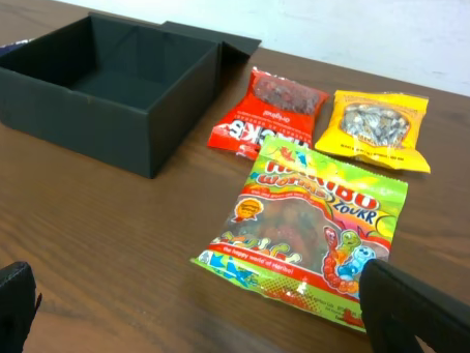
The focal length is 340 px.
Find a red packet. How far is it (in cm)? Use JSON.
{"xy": [275, 111], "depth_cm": 38.7}
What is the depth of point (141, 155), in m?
0.319
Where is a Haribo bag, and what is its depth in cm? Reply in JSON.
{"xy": [311, 224], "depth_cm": 27.9}
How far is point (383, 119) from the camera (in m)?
0.382
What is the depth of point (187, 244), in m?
0.282
